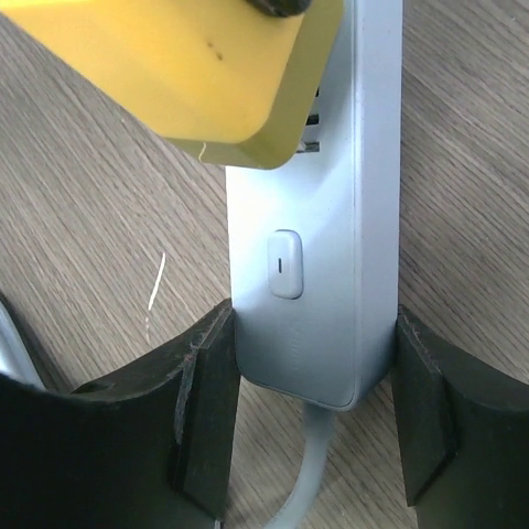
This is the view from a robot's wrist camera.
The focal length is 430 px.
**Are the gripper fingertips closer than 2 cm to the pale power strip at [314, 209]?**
No.

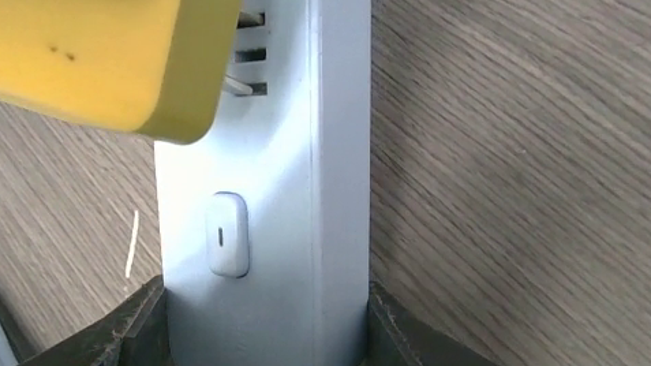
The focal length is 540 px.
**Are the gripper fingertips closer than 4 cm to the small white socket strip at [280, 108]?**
No.

